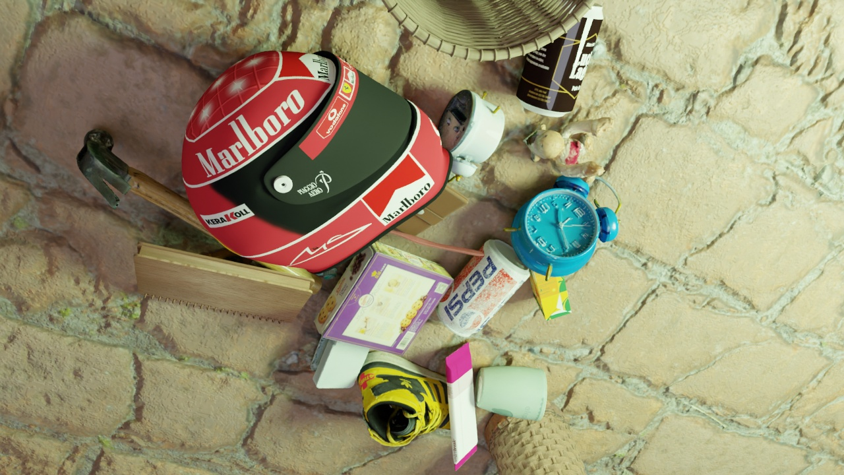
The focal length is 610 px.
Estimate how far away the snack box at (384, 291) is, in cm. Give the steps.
Edges: (411, 253), (356, 345)
True size ≈ 14.9 cm
Apparent size = √((411 − 356)² + (345 − 253)²) = 107 px
Depth = focal length × true size ÷ apparent size = 610 × 14.9 ÷ 107 = 84.9 cm
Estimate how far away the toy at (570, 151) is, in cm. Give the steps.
Edges: (524, 141), (612, 119)
True size ≈ 11.8 cm
Apparent size = √((612 − 524)² + (141 − 119)²) = 91 px
Depth = focal length × true size ÷ apparent size = 610 × 11.8 ÷ 91 = 79.1 cm
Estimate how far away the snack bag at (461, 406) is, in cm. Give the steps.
Edges: (457, 349), (466, 460)
True size ≈ 17.9 cm
Apparent size = √((466 − 457)² + (460 − 349)²) = 111 px
Depth = focal length × true size ÷ apparent size = 610 × 17.9 ÷ 111 = 98.4 cm
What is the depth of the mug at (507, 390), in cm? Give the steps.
Edges: (476, 393), (547, 393)
True size ≈ 11.9 cm
Apparent size = 547 − 476 = 71 px
Depth = focal length × true size ÷ apparent size = 610 × 11.9 ÷ 71 = 102.2 cm
